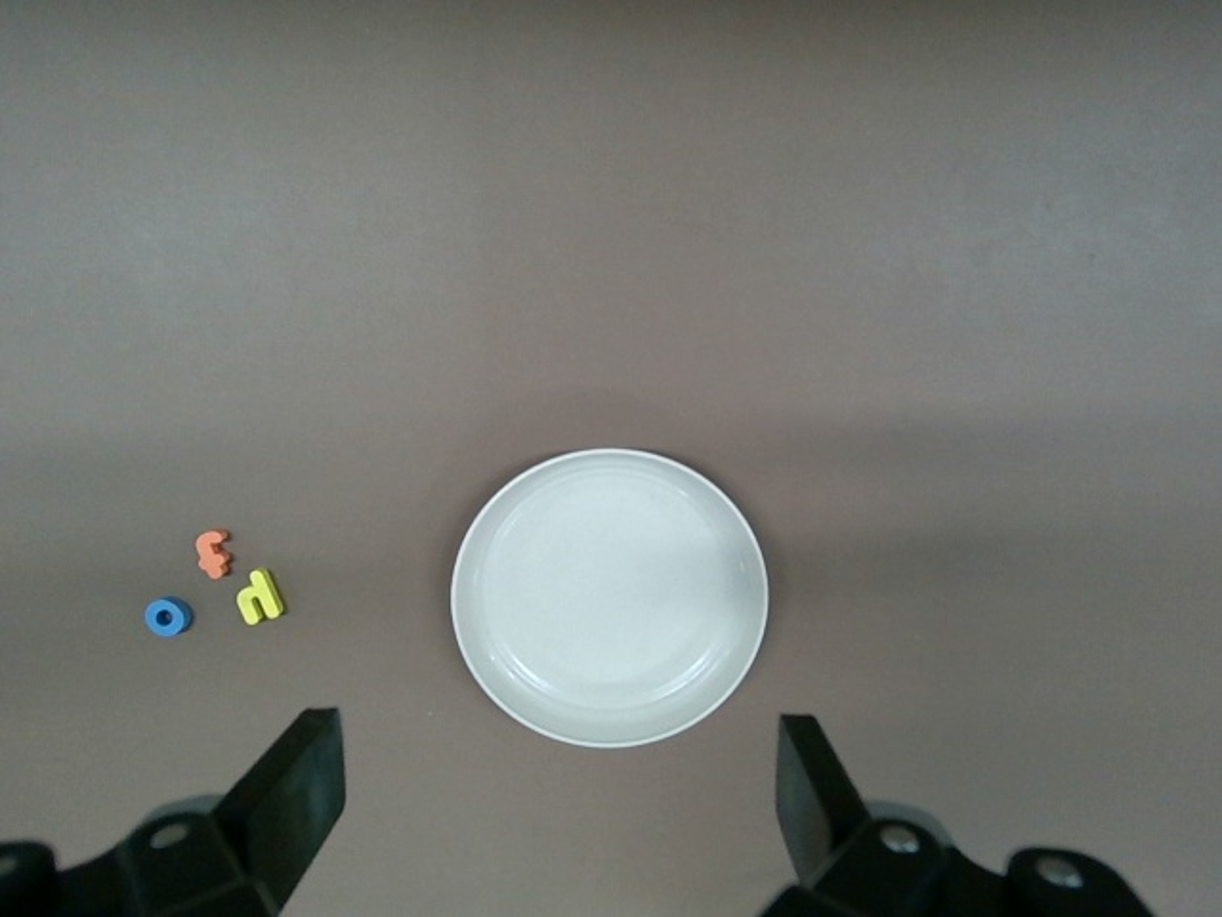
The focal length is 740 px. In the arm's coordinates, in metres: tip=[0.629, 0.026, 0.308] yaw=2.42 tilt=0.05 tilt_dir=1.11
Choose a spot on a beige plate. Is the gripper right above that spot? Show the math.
Beige plate: pixel (608, 598)
Where the gripper would land: (587, 479)
Error right in the image: about 0.011 m
Error up in the image: about -0.081 m
Image right, in the arm's axes = (cos(yaw), sin(yaw)) = (cos(2.42), sin(2.42)) = (-0.751, 0.661)
Image up, in the arm's axes = (-sin(yaw), cos(yaw)) = (-0.661, -0.751)
Move = error right * image right + error up * image up = 0.011 * (-0.751, 0.661) + (-0.081) * (-0.661, -0.751) = (0.045, 0.068) m
New position = tip + move = (0.629, 0.026) + (0.045, 0.068) = (0.674, 0.094) m
Distance to move = sqrt(0.045^2 + 0.068^2) = 0.082 m
Lined up (within 0.02 m)? 0.082 >= 0.02, so no
